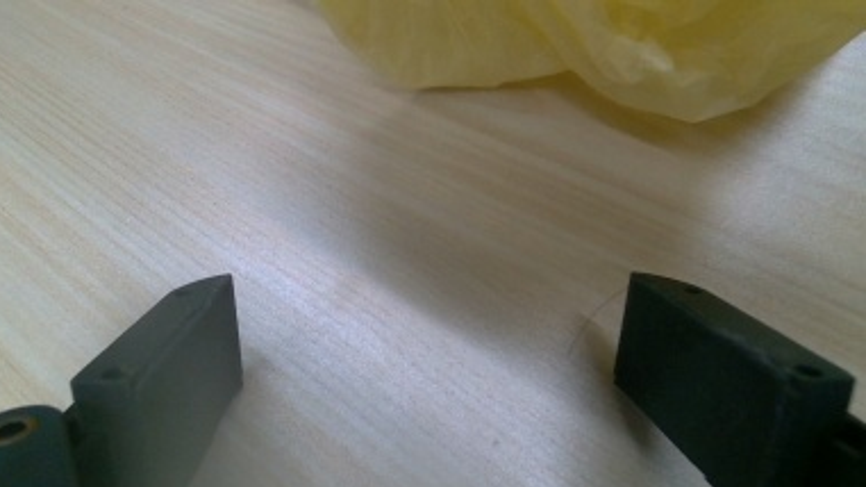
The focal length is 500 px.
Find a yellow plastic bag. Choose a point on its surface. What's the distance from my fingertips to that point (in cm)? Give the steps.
Where the fingertips would meet: at (422, 301), depth: about 11.2 cm
Yellow plastic bag: at (683, 60), depth: about 12.2 cm
Forward = object depth - fingertip depth = 12.2 - 11.2 = 1.0 cm
Right of the fingertips: about 6.6 cm
Down from the fingertips: about -5.9 cm
Straight-line distance = sqrt(forward^2 + right^2 + down^2) = sqrt(1.0^2 + 6.6^2 + (-5.9)^2) = 8.9 cm
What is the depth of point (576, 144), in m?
0.134
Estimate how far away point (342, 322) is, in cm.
11.0
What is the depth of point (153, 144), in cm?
13.5
